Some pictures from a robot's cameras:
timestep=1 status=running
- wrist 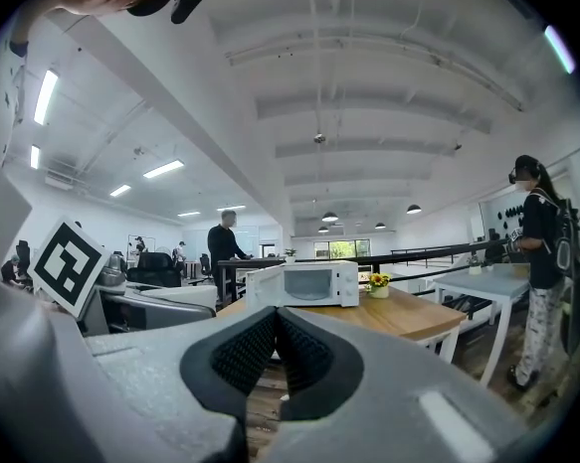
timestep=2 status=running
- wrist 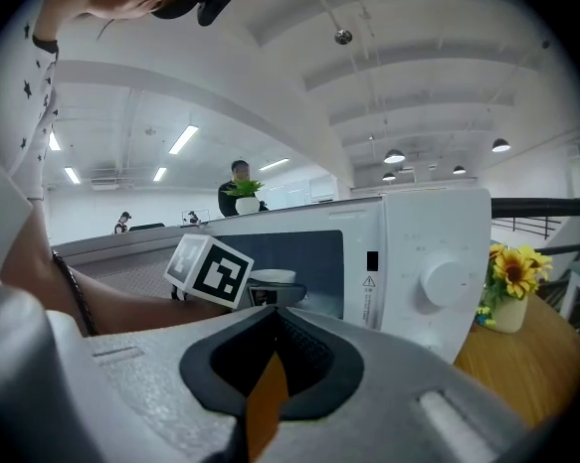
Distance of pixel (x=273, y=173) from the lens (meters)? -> 5.49
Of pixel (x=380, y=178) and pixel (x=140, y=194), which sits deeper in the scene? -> pixel (x=380, y=178)
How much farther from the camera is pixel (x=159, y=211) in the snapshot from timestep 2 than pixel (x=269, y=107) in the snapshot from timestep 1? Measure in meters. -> 1.99
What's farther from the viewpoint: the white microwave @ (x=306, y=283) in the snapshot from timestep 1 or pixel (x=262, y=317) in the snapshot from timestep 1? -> white microwave @ (x=306, y=283) in the snapshot from timestep 1
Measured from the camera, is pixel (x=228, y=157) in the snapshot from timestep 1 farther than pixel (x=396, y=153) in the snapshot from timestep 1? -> No.
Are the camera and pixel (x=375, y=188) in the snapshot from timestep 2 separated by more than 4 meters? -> Yes.
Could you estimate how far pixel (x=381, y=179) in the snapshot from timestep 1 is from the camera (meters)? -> 4.72
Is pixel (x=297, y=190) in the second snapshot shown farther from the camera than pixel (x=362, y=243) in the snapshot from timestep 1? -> No.
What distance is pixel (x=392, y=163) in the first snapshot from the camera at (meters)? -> 4.09
